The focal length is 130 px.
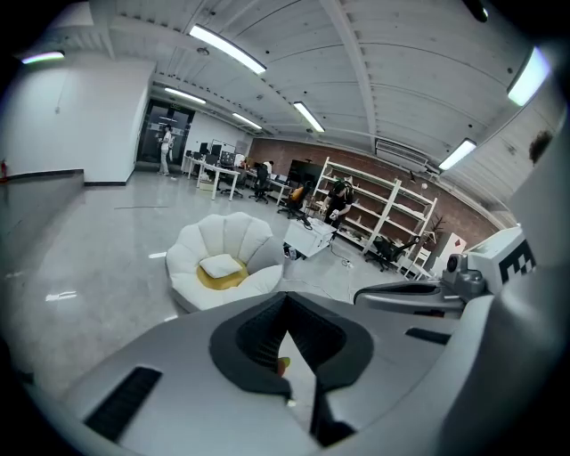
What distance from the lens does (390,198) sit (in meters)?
2.68

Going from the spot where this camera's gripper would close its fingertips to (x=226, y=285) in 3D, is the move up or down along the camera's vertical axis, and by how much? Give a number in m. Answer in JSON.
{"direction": "down", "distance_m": 0.324}

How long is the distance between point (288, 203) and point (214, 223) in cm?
282.8

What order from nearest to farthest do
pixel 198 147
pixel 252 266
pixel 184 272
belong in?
pixel 184 272 < pixel 252 266 < pixel 198 147

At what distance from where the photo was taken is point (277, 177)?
497.7cm

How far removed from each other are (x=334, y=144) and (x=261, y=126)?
9.378 ft

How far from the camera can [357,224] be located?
10.788ft

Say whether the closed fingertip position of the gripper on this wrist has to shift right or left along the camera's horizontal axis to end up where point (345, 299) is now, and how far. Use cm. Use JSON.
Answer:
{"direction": "right", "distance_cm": 66.8}

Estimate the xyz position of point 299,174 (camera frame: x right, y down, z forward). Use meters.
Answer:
(0.476, -1.738, 4.172)

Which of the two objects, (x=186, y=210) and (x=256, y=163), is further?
(x=256, y=163)

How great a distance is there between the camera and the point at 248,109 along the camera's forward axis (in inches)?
143.92

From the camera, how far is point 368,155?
3.32 m

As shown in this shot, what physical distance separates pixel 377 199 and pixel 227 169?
3.96 metres

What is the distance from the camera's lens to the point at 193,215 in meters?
2.00

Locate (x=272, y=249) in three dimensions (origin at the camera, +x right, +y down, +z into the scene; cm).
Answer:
(-9.7, 16.7, 99.1)

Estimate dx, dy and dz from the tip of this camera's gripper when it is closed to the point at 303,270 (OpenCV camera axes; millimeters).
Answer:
(220, 483, 1519)

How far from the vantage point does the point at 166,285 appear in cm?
76.9

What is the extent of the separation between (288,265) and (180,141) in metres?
5.96

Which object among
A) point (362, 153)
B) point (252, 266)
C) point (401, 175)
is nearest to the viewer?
point (252, 266)

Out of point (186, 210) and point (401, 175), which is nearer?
point (186, 210)

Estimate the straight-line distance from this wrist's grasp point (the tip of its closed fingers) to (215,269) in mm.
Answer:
867

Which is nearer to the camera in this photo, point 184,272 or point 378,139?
point 184,272

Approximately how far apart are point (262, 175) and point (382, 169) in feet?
11.79

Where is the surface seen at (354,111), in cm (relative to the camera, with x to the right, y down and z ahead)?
(148.0, -249.1, 216.4)

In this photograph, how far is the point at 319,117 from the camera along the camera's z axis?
292.3cm

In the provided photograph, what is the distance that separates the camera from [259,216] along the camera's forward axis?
10.066 feet

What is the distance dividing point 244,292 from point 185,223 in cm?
160.3
